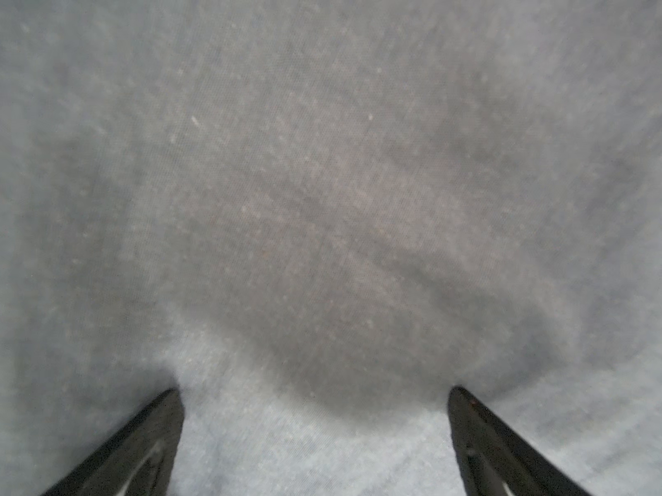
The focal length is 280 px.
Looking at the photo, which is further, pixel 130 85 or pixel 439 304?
pixel 439 304

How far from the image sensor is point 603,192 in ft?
0.260

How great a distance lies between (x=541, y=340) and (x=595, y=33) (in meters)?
0.078

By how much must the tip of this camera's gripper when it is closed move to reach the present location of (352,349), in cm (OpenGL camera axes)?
(1.3, 2.1, 0.5)

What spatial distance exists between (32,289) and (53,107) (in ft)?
0.161

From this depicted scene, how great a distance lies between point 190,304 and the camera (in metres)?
0.081

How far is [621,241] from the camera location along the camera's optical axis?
83 millimetres

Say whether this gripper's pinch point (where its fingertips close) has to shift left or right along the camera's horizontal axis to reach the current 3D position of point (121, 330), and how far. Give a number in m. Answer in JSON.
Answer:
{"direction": "left", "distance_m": 0.058}

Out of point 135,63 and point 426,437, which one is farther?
point 426,437

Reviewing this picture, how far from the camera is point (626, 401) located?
0.101 metres

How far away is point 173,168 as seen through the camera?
70 millimetres

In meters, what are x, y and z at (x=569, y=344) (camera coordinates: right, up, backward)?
(0.075, -0.029, -0.093)

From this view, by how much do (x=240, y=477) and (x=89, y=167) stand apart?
0.109m

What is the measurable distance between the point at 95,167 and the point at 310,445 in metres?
0.105

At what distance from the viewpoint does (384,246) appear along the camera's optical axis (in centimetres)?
8.0

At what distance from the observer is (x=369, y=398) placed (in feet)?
0.310

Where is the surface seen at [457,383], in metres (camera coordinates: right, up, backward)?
(0.041, -0.042, -0.094)

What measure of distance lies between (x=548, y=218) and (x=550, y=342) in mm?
38

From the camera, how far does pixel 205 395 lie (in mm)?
90

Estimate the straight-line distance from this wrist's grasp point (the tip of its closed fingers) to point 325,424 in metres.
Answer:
0.008

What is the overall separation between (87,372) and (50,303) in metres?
0.023

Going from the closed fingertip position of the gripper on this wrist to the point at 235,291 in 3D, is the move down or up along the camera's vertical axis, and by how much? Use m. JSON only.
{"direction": "up", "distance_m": 0.039}

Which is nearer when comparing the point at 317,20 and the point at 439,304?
the point at 317,20

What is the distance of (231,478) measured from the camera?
0.102 meters

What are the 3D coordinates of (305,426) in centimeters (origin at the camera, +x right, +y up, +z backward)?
(-0.9, -5.8, -9.6)
